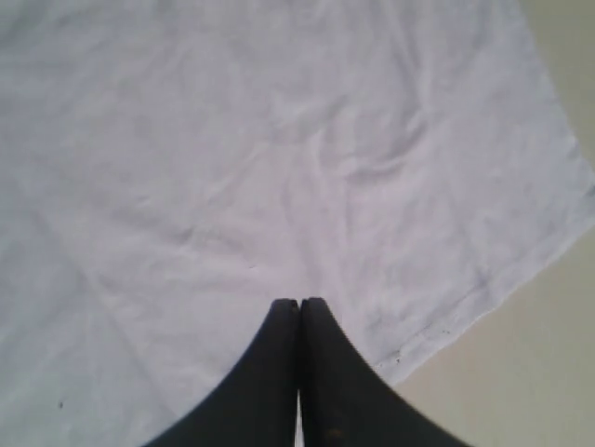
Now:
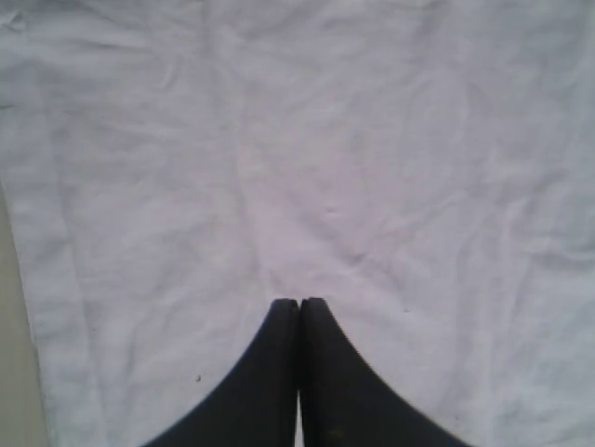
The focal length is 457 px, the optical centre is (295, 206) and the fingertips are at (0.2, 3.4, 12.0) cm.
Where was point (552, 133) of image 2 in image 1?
[323, 65]
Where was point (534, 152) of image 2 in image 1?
[314, 86]
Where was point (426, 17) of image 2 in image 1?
out of view
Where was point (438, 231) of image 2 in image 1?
[255, 185]
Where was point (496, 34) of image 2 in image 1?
out of view
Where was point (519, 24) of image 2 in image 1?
out of view
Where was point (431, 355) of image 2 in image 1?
[289, 297]
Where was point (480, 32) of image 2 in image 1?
out of view
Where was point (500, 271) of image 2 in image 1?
[324, 201]
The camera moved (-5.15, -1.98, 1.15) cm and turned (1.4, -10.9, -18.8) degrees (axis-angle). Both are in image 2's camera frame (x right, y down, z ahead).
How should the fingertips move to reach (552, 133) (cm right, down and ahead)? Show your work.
Same point in image 1: (323, 65)
Lens distortion: small
With the camera's turn undone = (323, 65) rotated by (-1.4, 10.9, 18.8) degrees = (455, 103)
Disparity in x = 455 - 552 = -97 px
Pixels from centre = 455 - 295 = 160 px
Depth = (focal length * move right - pixels from centre * move ahead) / disparity = (457 * (-5.15) - 160 * 1.15) / (-97) = (-2353.55 - 184) / (-97) = -2537.55 / (-97) = 26.2 cm
Right of the camera ~ 14.6 cm
Down from the camera ~ -4.1 cm
From the fingertips = (right, down, depth) - fingertips = (14.6, -4.1, 26.2) - (0.2, 3.4, 12.0) = (14.4, -7.5, 14.2) cm
If I closed now, would that point be between the fingertips? no
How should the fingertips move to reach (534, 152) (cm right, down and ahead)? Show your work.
Same point in image 1: (314, 86)
Lens distortion: small
With the camera's turn undone = (314, 86) rotated by (-1.4, 10.9, 18.8) degrees = (438, 121)
Disparity in x = 438 - 534 = -96 px
Pixels from centre = 438 - 295 = 143 px
Depth = (focal length * move right - pixels from centre * move ahead) / disparity = (457 * (-5.15) - 143 * 1.15) / (-96) = (-2353.55 - 164.45) / (-96) = -2518 / (-96) = 26.2 cm
Right of the camera ~ 13.6 cm
Down from the camera ~ -3.0 cm
From the fingertips = (right, down, depth) - fingertips = (13.6, -3.0, 26.2) - (0.2, 3.4, 12.0) = (13.4, -6.4, 14.2) cm
If I closed now, would that point be between the fingertips? no
